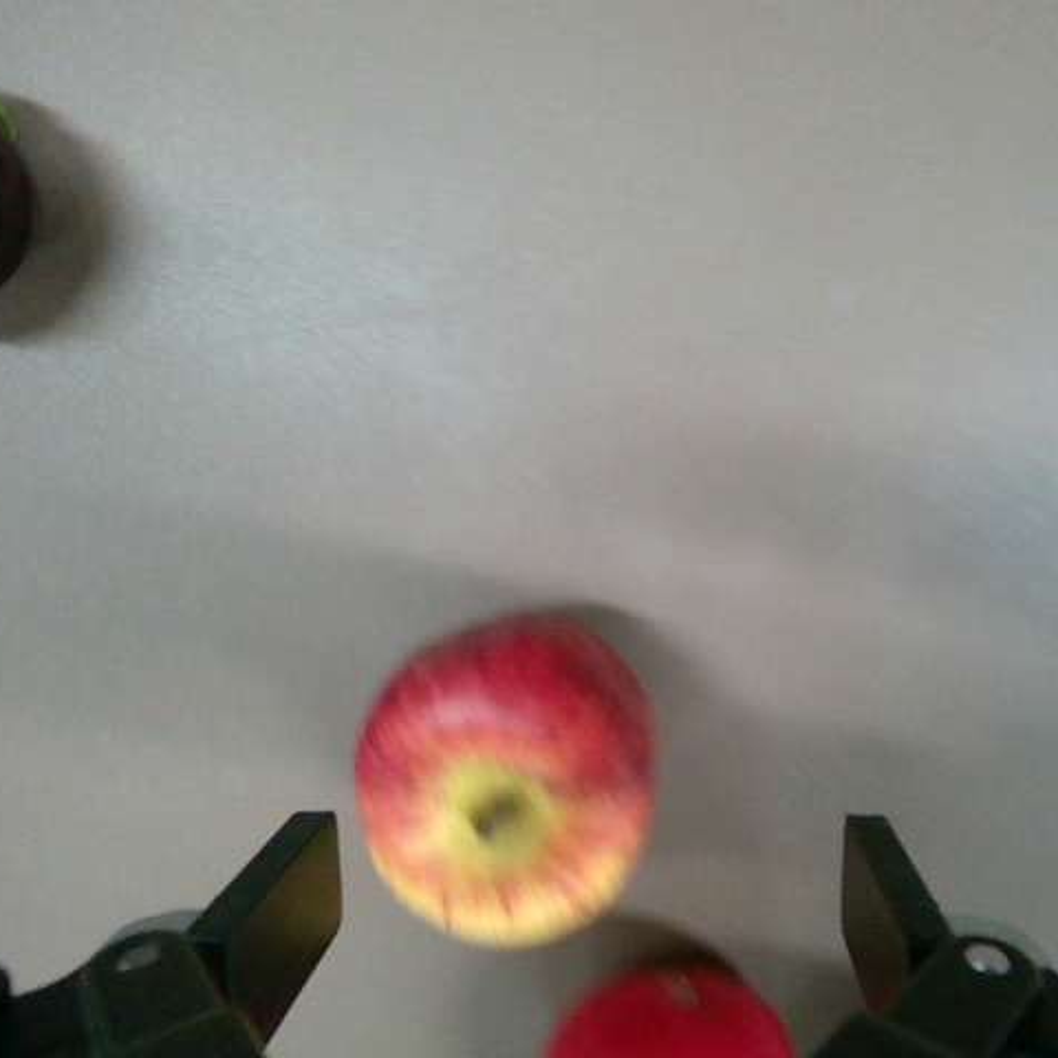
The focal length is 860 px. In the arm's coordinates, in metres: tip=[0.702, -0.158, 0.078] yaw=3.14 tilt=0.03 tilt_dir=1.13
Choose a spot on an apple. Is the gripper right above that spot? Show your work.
Apple: pixel (508, 743)
Going straight down, the gripper lands at: (596, 820)
Gap right in the image ≈ -0.018 m
Gap up in the image ≈ 0.018 m
Image right, in the arm's axes = (cos(yaw), sin(yaw)) = (cos(3.14), sin(3.14)) = (-1.000, 0.002)
Image up, in the arm's axes = (-sin(yaw), cos(yaw)) = (-0.002, -1.000)
Move = gap right × image right + gap up × image up = -0.018 × (-1.000, 0.002) + 0.018 × (-0.002, -1.000) = (0.018, -0.018) m
Goal = tip + move = (0.702, -0.158) + (0.018, -0.018) = (0.720, -0.176) m
Distance to move = √(0.018² + (-0.018)²) = 0.025 m
Lined up (within 0.02 m)? 0.025 ≥ 0.02, so no
